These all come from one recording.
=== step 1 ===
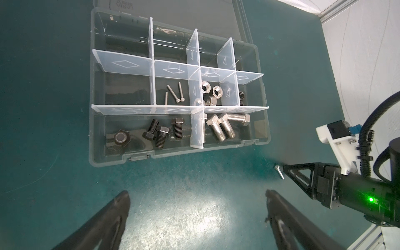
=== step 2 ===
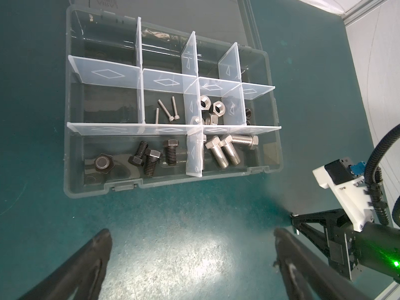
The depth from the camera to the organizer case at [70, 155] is 16.1 cm.
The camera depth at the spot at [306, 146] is 38.8 cm.
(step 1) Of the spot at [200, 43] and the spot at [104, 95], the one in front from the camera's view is the spot at [104, 95].
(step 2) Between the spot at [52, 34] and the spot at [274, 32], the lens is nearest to the spot at [52, 34].
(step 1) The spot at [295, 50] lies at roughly 44.3 cm from the camera.
